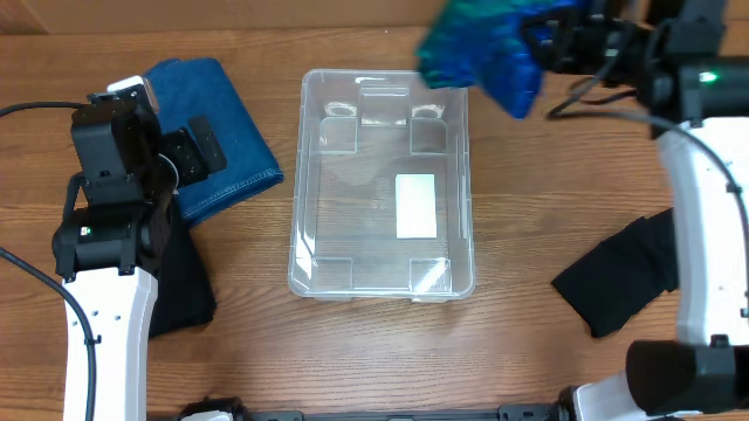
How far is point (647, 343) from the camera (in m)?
0.468
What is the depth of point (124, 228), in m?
0.453
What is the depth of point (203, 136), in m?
0.625
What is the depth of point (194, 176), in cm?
62.5
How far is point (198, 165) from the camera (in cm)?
62.0
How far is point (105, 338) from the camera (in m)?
0.419
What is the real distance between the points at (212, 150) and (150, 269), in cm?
20.4
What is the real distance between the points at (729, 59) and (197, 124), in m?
0.536
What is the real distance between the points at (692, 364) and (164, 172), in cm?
51.5
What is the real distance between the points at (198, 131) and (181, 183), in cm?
6.3
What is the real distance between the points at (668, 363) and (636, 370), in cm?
6.1
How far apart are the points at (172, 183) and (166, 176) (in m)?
0.013
